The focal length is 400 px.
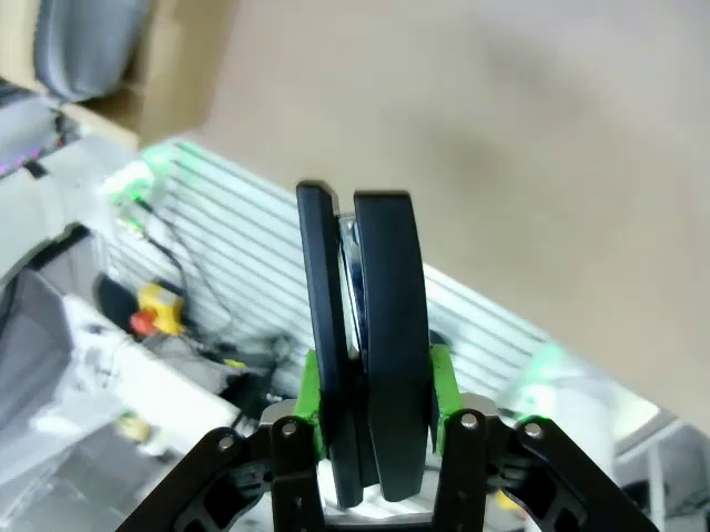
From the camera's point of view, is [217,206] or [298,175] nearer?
[298,175]

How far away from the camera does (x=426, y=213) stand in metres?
0.312

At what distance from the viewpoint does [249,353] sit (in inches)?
26.97

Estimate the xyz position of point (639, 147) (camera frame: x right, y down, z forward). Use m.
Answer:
(0.197, -0.089, 0.221)

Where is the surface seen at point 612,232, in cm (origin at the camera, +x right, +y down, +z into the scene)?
(19.4, -3.3, 26.1)

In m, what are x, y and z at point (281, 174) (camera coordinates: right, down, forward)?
(-0.065, -0.088, 0.341)

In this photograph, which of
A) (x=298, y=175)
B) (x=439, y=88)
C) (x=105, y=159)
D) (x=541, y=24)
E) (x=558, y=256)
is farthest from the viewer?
(x=105, y=159)

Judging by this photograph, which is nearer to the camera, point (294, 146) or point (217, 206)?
point (294, 146)

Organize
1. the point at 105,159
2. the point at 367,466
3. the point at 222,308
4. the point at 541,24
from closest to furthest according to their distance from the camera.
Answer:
the point at 367,466
the point at 541,24
the point at 105,159
the point at 222,308

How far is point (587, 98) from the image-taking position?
220 millimetres

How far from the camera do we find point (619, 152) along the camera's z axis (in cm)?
22.9

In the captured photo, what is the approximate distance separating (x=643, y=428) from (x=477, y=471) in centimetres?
63.8

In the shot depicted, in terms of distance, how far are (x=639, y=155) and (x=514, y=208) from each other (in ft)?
0.345

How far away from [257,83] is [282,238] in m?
0.286

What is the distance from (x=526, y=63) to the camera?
0.224 meters

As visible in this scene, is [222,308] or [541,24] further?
[222,308]

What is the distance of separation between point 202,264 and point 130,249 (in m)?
0.195

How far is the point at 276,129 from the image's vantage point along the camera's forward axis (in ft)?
1.042

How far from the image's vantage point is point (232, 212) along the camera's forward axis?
1.871ft

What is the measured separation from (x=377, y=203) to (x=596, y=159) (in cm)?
20.8

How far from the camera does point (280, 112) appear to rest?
0.308m

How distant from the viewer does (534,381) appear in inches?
20.79

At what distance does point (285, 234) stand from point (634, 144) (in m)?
0.445
